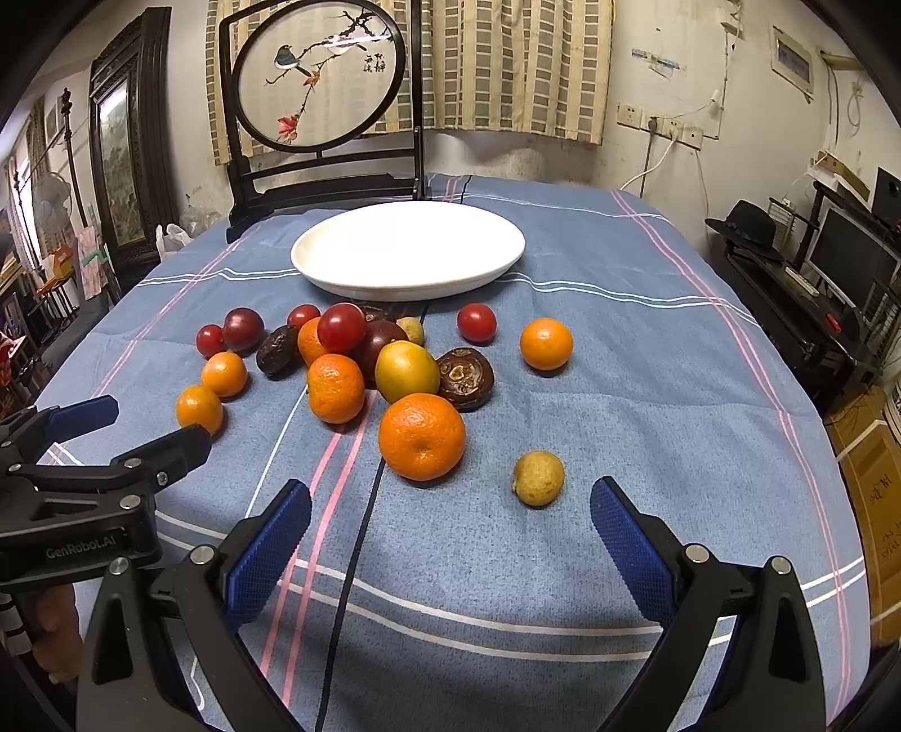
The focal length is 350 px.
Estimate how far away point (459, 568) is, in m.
0.150
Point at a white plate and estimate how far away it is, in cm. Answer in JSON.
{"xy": [401, 250], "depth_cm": 38.8}
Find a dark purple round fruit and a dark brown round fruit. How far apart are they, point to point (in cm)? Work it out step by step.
Dark purple round fruit: pixel (380, 331), depth ~ 22.3 cm
Dark brown round fruit: pixel (467, 374), depth ~ 21.7 cm
Difference in the image plane ~ 6.3 cm
Depth difference = 22.3 - 21.7 = 0.6 cm
Distance = sqrt(difference in the image plane**2 + depth difference**2) = sqrt(6.3**2 + 0.6**2) = 6.3 cm
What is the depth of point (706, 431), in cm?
19.6
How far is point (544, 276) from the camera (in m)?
0.348
